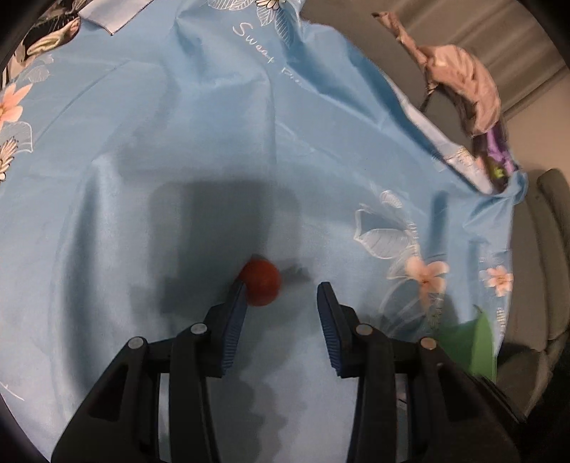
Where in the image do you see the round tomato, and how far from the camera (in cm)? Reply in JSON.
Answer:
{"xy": [260, 286], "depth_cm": 12.6}

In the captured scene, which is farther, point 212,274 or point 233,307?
point 212,274

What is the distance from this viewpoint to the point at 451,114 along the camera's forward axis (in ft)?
1.185

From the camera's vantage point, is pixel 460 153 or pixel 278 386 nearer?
pixel 278 386

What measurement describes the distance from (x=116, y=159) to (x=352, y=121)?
0.353 meters

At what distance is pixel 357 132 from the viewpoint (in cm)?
31.6

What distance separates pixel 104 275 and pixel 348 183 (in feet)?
0.774

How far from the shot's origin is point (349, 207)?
0.198 m

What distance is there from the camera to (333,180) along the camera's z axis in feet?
0.720

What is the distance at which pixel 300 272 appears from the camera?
0.157m

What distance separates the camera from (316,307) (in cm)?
16.2

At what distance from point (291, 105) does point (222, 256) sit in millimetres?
222

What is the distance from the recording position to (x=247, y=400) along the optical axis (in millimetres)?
110

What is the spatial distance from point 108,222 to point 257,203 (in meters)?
0.091

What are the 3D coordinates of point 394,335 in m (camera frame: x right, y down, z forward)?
(0.107, 0.100, 0.179)

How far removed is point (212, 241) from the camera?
0.395 feet

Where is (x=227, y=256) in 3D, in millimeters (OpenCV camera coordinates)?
(-34, 13, 124)

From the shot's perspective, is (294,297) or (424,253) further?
(424,253)
